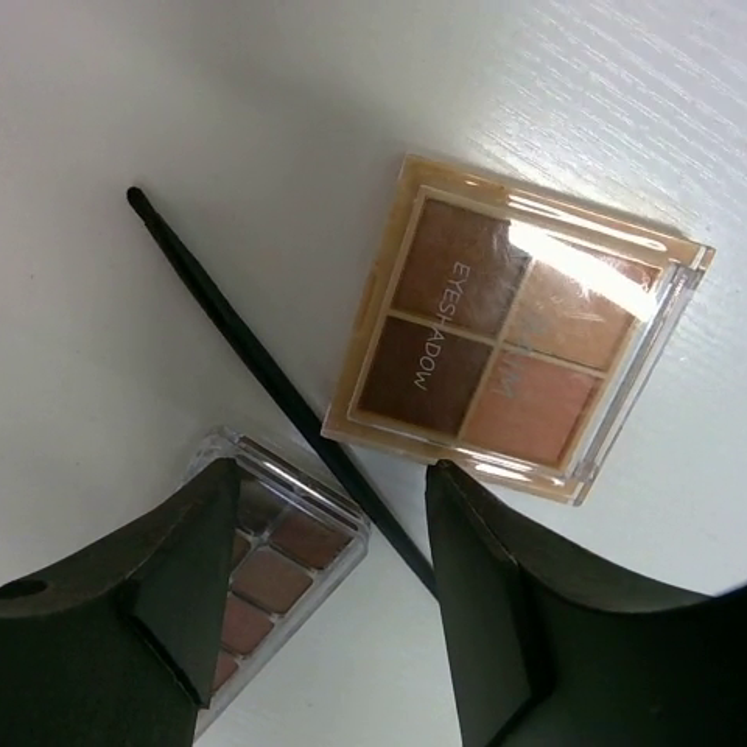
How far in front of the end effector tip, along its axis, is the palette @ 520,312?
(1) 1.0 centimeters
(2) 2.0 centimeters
(2) 2.0 centimeters

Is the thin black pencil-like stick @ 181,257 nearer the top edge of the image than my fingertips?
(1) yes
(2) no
(1) yes

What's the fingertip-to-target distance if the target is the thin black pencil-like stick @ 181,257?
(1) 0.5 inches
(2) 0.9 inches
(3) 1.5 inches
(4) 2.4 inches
(4) 2.4 inches

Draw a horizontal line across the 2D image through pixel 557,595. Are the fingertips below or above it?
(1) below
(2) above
(2) above

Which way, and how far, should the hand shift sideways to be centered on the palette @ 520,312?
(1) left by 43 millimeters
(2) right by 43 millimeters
(2) right by 43 millimeters

